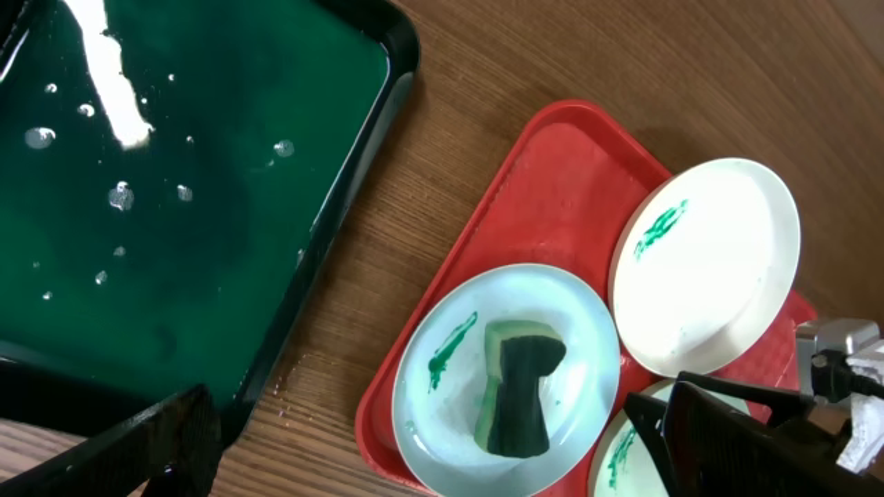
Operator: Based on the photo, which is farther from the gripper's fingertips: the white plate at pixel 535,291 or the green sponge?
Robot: white plate
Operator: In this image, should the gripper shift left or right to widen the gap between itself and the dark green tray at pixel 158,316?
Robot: right
